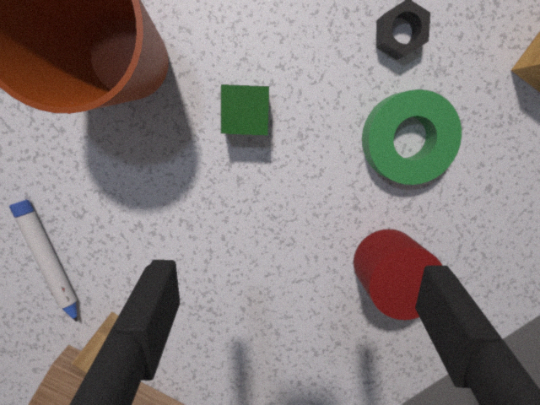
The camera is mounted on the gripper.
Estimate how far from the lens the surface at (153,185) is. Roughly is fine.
29 cm
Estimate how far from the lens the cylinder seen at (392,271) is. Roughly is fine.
26 cm
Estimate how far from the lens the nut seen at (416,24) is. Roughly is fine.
26 cm
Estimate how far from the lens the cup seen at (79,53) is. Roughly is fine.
25 cm
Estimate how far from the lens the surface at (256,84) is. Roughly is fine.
27 cm
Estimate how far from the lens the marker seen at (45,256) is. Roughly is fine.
28 cm
